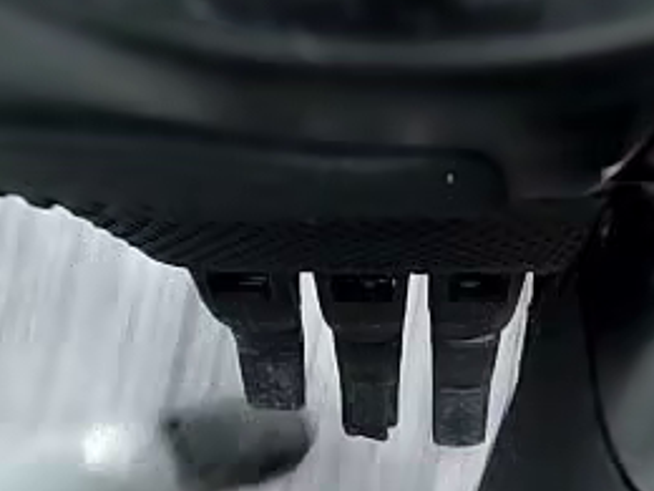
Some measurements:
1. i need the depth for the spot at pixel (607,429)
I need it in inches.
2.2 inches
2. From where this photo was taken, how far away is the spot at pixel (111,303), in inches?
22.9 inches
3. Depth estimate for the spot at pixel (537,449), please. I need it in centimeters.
6.4 centimeters
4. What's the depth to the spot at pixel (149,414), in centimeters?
55.9 centimeters
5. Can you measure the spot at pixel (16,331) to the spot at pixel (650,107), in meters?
0.566 meters
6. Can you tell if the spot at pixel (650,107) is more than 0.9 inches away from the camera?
yes
